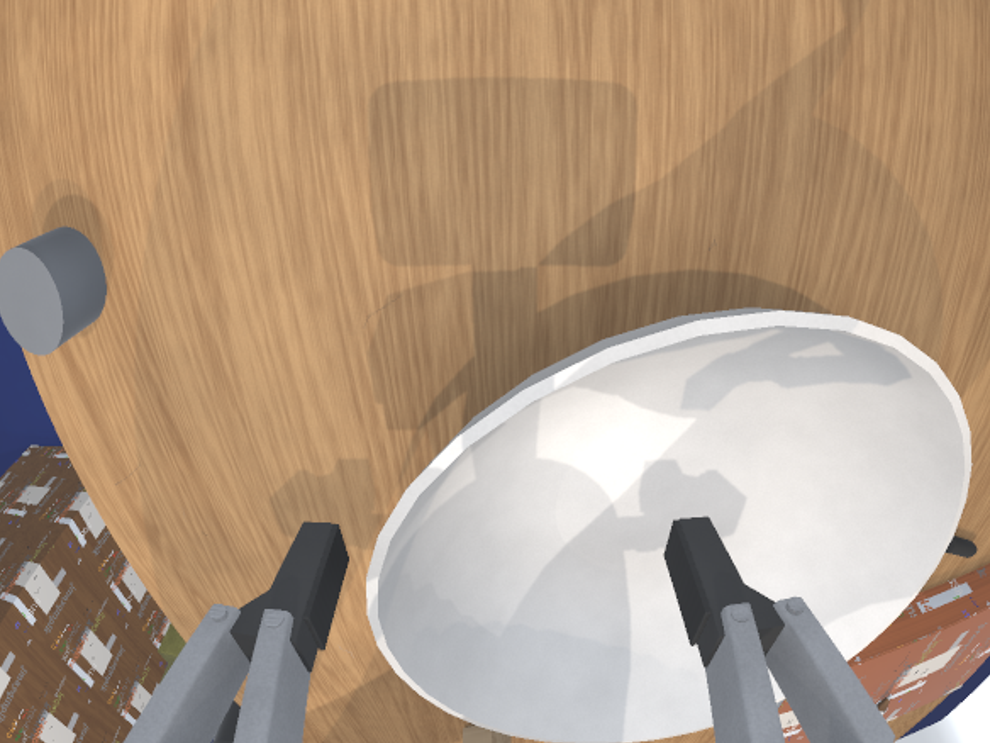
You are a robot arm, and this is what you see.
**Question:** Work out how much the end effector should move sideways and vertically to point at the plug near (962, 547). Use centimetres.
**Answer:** 26.2cm to the right and 7.1cm down

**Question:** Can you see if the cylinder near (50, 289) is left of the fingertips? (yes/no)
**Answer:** Yes

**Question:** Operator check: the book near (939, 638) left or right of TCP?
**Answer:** Right

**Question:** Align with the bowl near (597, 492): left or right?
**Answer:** Right

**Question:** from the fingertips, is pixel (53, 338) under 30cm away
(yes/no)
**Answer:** Yes

